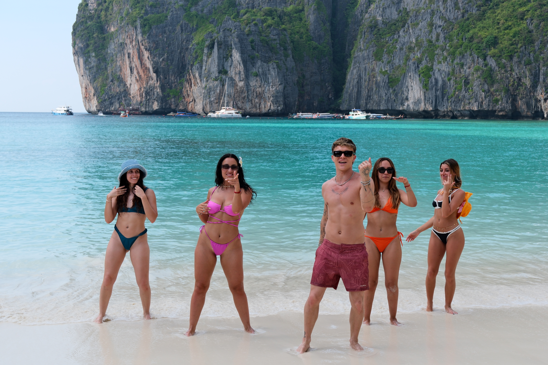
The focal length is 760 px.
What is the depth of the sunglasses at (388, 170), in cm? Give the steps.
Edges: (378, 170), (394, 170)
Actual size ≈ 15.2 cm
Apparent size = 394 - 378 = 16 px
Depth = focal length * actual size / apparent size = 760 * 15.2 / 16 = 722.0 cm
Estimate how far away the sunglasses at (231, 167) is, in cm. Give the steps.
Edges: (221, 166), (238, 168)
Actual size ≈ 15.4 cm
Apparent size = sqrt((238 - 221)^2 + (168 - 166)^2) = 17 px
Depth = focal length * actual size / apparent size = 760 * 15.4 / 17 = 688.5 cm
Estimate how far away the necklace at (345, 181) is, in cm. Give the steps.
Edges: (334, 177), (355, 173)
Actual size ≈ 17.0 cm
Apparent size = sqrt((355 - 334)^2 + (177 - 173)^2) = 21 px
Depth = focal length * actual size / apparent size = 760 * 17.0 / 21 = 615.2 cm
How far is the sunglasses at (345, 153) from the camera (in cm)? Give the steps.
Edges: (333, 153), (353, 153)
Actual size ≈ 16.6 cm
Apparent size = 353 - 333 = 20 px
Depth = focal length * actual size / apparent size = 760 * 16.6 / 20 = 630.8 cm
